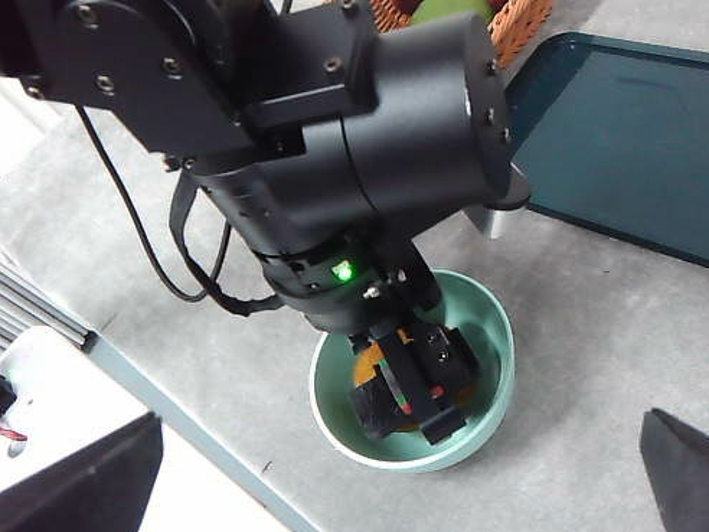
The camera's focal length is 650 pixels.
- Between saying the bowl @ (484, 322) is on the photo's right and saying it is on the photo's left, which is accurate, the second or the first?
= the first
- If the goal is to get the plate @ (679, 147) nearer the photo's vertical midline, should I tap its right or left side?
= right
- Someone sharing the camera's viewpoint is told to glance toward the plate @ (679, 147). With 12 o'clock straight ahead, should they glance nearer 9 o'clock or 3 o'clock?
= 3 o'clock
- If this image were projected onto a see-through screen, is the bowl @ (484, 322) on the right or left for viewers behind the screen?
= left
